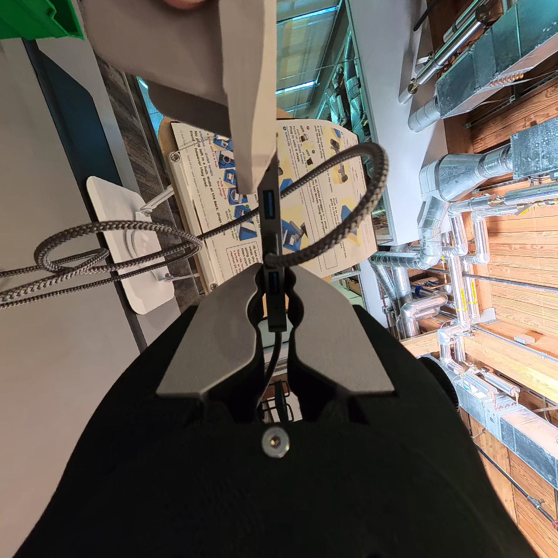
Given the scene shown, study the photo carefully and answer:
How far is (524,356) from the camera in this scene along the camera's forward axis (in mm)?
2209

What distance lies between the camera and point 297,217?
41.6 cm

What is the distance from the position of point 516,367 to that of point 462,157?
79.42 inches

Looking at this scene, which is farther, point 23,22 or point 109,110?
point 109,110

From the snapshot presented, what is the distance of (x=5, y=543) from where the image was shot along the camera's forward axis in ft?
0.55

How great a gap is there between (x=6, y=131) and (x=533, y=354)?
11.201ft

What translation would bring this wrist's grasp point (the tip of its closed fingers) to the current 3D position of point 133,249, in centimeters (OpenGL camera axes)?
(-24.8, 4.4, -25.6)

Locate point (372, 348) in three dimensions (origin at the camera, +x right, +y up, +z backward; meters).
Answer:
(0.031, -0.023, -0.077)

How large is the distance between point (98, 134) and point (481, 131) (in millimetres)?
3476

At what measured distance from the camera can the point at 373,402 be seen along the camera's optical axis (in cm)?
6.2

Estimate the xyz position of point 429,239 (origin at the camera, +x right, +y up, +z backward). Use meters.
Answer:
(1.638, 0.425, -2.544)

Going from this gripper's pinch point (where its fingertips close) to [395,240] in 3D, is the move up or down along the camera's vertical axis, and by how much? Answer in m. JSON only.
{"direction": "up", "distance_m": 0.440}

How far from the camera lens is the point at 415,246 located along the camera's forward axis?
3.19 meters

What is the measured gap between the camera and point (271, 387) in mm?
2878

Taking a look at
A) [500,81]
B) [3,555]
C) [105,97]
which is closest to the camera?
[3,555]

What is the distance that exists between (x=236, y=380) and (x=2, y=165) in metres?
0.34

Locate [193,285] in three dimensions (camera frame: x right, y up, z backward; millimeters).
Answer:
(-992, -76, -2731)

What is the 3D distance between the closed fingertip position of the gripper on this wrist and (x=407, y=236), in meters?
3.02

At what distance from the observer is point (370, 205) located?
0.230 feet

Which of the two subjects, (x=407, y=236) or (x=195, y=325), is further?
(x=407, y=236)

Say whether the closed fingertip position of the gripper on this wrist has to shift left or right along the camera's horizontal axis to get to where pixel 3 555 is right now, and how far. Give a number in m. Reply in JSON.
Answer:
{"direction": "left", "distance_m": 0.192}

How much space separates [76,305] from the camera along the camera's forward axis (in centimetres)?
27.4

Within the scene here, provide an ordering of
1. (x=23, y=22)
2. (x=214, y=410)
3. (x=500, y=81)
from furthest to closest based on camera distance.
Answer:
(x=500, y=81) → (x=23, y=22) → (x=214, y=410)

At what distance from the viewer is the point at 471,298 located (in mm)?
2690

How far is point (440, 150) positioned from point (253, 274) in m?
3.39

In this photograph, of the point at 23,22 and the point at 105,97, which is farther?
the point at 105,97

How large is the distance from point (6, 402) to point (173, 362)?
0.756 ft
